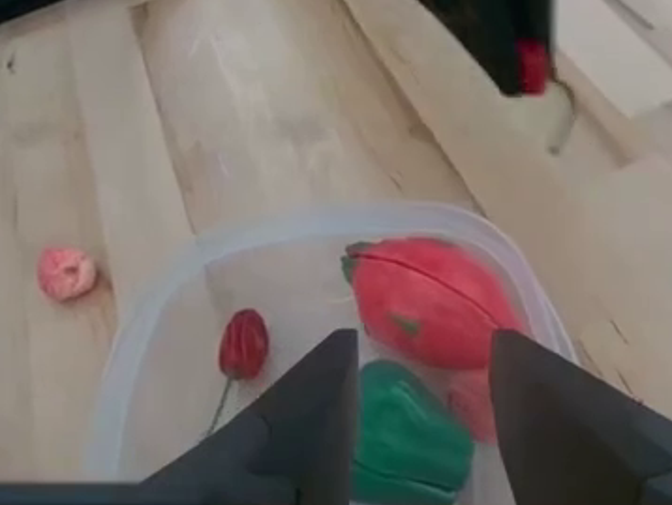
<question>Report the distance the small red cherry lies ahead of the fingertips along the gripper's heading. Answer in cm. Just the number.</question>
<answer>12.6</answer>
<question>the move, not forward, that aims the claw at the green pepper, in cm? Just the number. Count right and down as positive.</question>
<answer>0.0, 7.2</answer>
<question>Would moving the gripper 4cm in its pointing direction leave it still before the green pepper?</question>
<answer>Yes.</answer>
<question>Verify: TCP axis passes within 5cm of the small red cherry.</question>
<answer>No.</answer>
